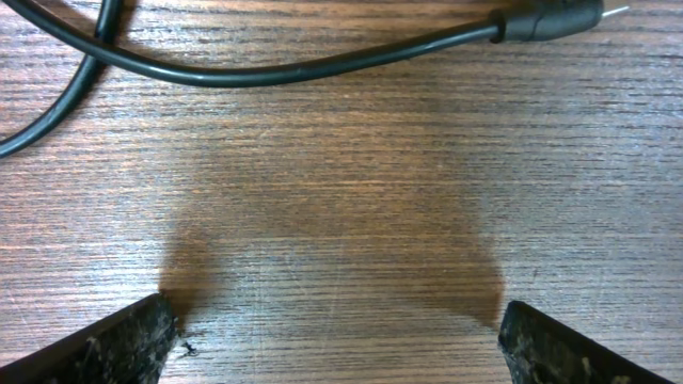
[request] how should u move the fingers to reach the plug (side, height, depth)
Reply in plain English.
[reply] 4.0 centimeters to the right, 7.3 centimeters up and 0.6 centimeters forward from the fingertips.
